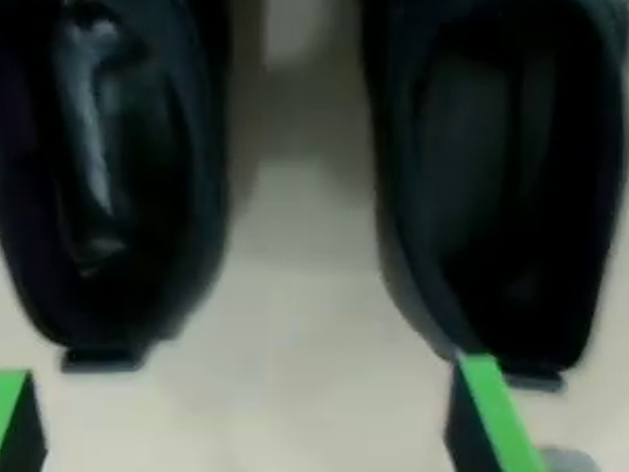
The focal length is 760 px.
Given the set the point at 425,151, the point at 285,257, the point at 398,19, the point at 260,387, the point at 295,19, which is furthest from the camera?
the point at 260,387

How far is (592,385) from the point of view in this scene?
1.066 feet

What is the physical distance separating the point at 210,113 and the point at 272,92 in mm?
86

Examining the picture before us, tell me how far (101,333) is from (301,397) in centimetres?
13.9

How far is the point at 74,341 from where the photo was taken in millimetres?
201

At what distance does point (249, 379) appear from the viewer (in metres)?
0.32

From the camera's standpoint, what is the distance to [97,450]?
337 millimetres

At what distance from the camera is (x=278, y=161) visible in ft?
0.92

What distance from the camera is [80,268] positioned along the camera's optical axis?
219mm

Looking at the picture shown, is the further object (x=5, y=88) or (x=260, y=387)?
(x=260, y=387)

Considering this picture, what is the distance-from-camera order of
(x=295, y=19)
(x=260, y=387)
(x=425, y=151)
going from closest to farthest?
(x=425, y=151)
(x=295, y=19)
(x=260, y=387)

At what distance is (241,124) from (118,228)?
0.08 m

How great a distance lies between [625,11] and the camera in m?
0.18

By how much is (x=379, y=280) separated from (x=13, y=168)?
155mm

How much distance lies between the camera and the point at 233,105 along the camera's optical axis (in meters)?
0.27

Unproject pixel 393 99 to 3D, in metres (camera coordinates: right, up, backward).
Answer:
(0.020, 0.033, -0.182)

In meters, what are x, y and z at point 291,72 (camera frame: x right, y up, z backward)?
(-0.008, 0.058, -0.266)

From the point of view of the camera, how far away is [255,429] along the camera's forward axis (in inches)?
13.05

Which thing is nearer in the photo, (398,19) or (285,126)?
(398,19)

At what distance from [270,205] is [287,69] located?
5.3 cm

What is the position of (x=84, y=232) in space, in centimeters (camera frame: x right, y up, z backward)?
(-6.7, 0.0, -21.6)

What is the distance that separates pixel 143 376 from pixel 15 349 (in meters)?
0.06
